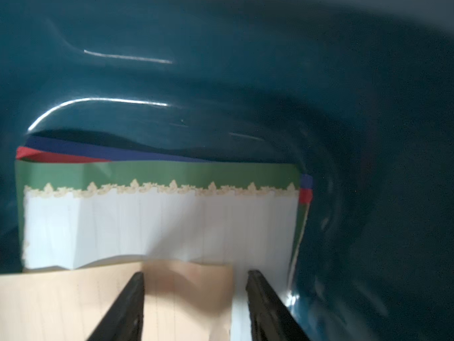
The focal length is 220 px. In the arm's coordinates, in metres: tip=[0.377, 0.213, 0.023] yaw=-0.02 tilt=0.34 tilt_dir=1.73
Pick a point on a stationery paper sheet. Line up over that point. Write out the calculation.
Stationery paper sheet: at (44, 311)
Going straight down, the gripper lands at: (200, 281)
Offset right in the image ≈ -0.071 m
Offset up in the image ≈ -0.014 m
Image right, in the arm's axes = (cos(yaw), sin(yaw)) = (cos(-0.02), sin(-0.02)) = (1.000, -0.020)
Image up, in the arm's axes = (-sin(yaw), cos(yaw)) = (0.020, 1.000)
Move = offset right · image right + offset up · image up = -0.071 · (1.000, -0.020) + (-0.014) · (0.020, 1.000) = (-0.071, -0.013) m
Target = tip + move = (0.377, 0.213) + (-0.071, -0.013) = (0.306, 0.200) m
Length of the move = √((-0.071)² + (-0.013)²) = 0.072 m
Lined up before the move (within 0.02 m)? 0.072 ≥ 0.02, so no
